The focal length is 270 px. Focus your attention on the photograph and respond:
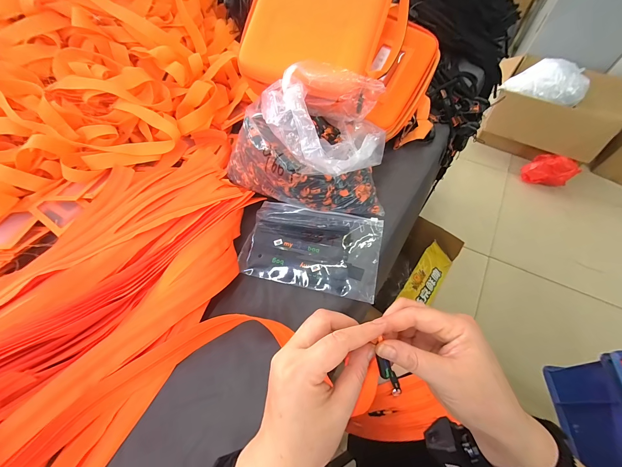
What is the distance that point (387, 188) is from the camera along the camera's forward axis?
1.493 feet

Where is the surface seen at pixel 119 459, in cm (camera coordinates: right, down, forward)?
(-19.6, 23.2, 27.2)

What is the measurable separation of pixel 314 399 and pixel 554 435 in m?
0.199

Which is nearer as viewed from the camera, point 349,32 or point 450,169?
point 349,32

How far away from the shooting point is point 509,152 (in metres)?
1.579

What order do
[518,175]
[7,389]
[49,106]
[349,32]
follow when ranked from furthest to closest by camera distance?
[518,175] → [49,106] → [349,32] → [7,389]

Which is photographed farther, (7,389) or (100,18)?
(100,18)

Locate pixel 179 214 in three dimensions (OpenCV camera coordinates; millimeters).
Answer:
(-195, -28, 394)

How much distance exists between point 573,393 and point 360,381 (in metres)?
0.584

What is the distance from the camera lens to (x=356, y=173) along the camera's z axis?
0.380 metres

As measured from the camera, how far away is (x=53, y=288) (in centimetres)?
31.8

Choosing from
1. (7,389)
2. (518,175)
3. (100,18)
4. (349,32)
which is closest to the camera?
(7,389)

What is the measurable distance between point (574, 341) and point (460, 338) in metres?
1.298

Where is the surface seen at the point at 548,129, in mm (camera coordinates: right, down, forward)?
(1247, -544, 1393)

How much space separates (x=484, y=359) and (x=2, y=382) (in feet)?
1.469

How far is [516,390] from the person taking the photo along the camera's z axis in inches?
44.11

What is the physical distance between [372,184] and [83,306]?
0.411 m

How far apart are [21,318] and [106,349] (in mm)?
99

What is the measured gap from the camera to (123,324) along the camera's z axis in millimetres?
317

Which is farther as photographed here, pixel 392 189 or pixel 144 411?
pixel 392 189

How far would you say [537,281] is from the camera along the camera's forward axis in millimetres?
1150

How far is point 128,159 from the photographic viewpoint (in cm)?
46.8

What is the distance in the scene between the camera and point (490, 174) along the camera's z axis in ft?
5.273
